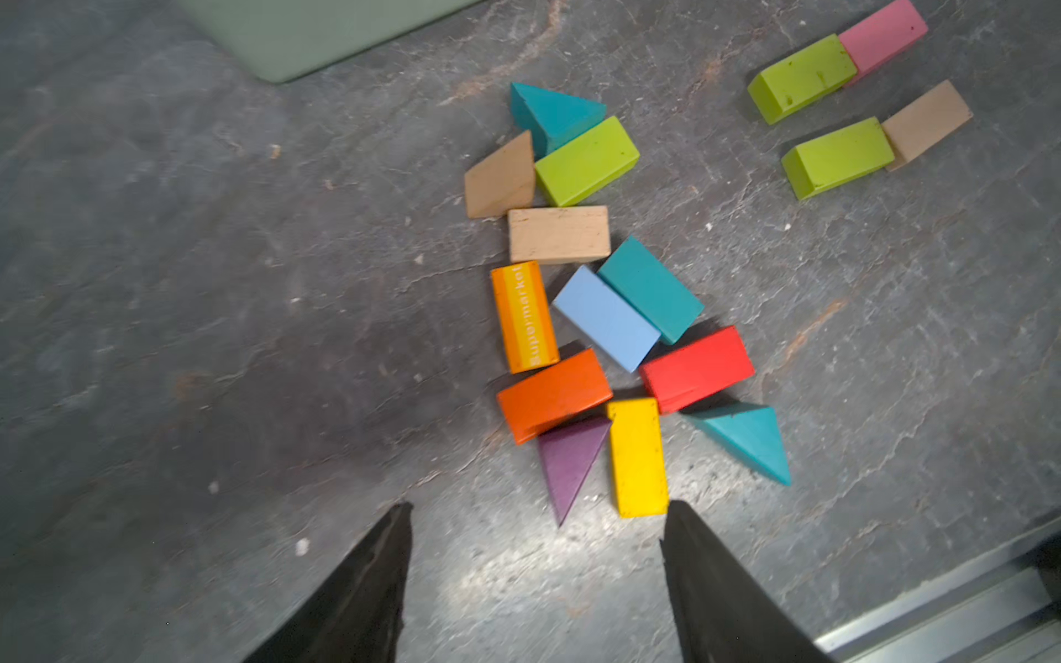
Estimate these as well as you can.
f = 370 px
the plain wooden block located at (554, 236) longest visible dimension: 2.3 inches
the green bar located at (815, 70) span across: 1.3 inches
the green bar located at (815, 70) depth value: 9.4 inches
